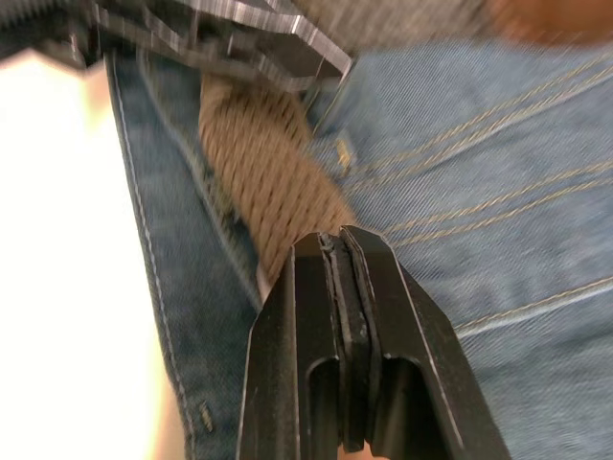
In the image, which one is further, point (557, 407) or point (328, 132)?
point (328, 132)

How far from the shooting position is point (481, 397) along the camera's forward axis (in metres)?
0.054

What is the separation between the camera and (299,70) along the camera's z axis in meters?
0.101

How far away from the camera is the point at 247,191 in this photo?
11.6 centimetres

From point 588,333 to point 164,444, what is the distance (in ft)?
0.468

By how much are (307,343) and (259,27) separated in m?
0.076

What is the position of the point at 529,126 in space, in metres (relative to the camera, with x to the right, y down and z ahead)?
(0.091, -0.041, 0.154)

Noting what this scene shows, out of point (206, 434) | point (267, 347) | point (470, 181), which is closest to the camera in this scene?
point (267, 347)

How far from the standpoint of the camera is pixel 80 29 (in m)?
0.109

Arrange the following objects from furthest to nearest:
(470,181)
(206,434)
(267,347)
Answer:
(470,181) → (206,434) → (267,347)

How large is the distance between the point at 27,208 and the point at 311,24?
0.128m

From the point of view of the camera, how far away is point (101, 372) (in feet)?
0.401

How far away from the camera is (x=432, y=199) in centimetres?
14.7

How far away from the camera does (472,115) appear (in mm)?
157

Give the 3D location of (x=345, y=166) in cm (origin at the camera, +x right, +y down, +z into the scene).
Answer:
(1.5, -2.4, 15.1)

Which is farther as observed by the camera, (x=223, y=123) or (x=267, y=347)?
(x=223, y=123)

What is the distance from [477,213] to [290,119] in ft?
0.260

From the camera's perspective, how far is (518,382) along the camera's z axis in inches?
4.84

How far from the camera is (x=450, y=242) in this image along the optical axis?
0.460 feet

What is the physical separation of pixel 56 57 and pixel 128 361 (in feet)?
0.324

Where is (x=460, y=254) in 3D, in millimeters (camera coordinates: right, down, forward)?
(56, 10, 138)

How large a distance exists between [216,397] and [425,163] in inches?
4.54
